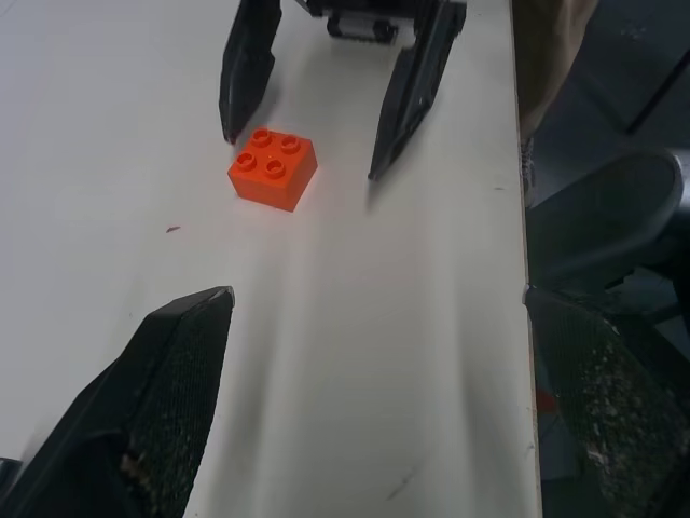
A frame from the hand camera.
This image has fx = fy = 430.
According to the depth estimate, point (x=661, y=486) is 61 mm from the camera.
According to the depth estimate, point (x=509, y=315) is 167 mm from the camera.
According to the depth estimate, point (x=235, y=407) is 161 mm from the camera.
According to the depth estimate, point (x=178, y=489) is 69 mm from the camera.
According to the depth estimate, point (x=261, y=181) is 191 mm from the camera.
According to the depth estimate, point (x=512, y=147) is 207 mm from the camera.
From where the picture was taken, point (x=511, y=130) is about 213 mm away.
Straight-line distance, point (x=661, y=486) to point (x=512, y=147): 175 mm.
